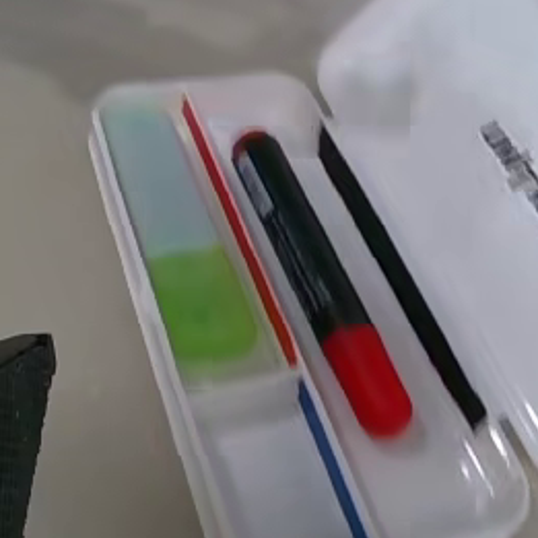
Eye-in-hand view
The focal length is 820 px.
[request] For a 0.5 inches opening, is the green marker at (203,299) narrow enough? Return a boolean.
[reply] False
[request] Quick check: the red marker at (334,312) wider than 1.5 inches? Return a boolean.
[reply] False
